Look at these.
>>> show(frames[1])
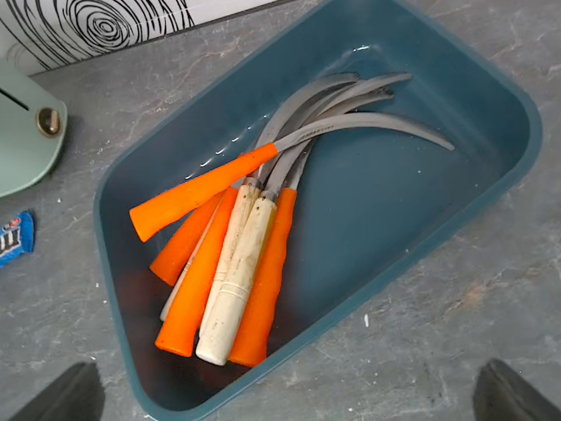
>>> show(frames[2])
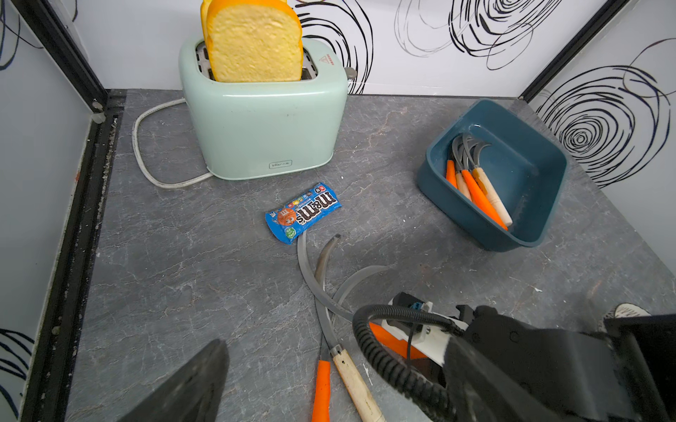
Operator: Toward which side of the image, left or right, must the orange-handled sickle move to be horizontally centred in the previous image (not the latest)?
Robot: Right.
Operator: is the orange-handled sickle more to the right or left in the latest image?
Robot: Right.
